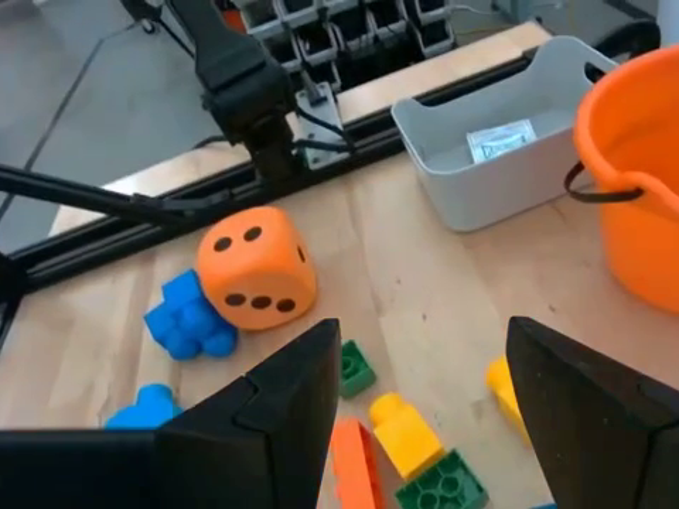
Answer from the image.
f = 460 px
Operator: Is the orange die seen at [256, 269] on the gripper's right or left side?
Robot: Left
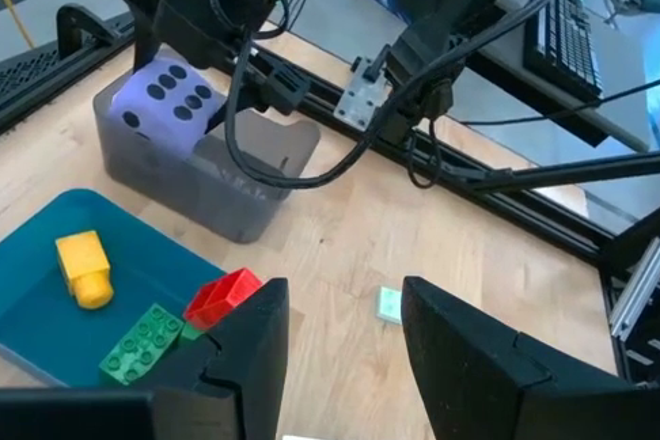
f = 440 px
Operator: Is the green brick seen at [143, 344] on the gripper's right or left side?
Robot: Left
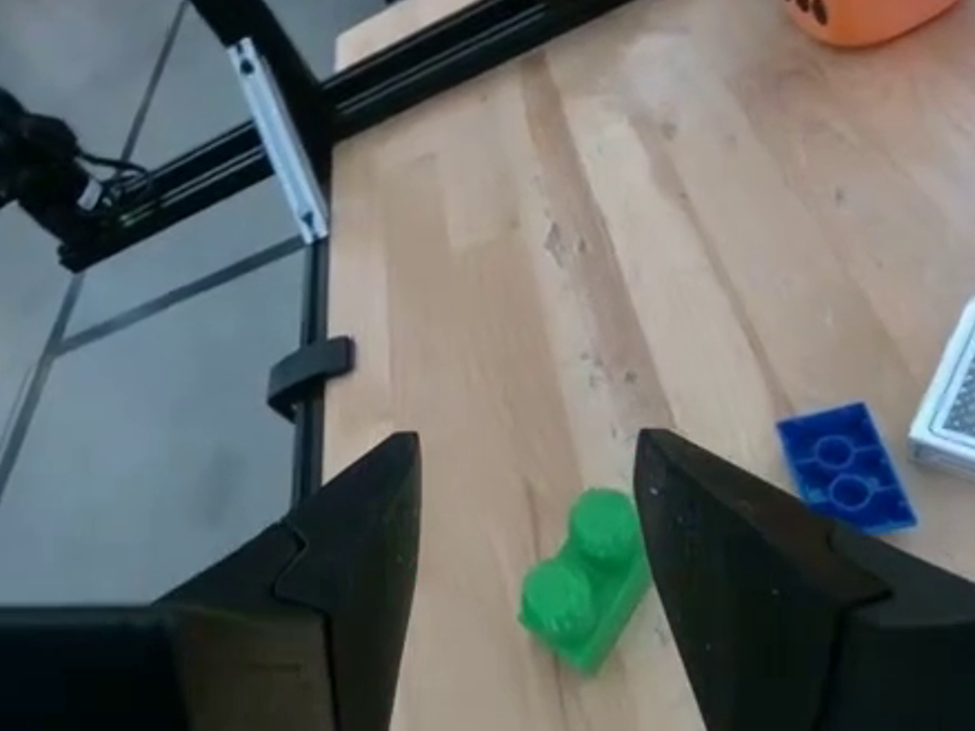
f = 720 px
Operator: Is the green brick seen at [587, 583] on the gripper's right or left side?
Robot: Right
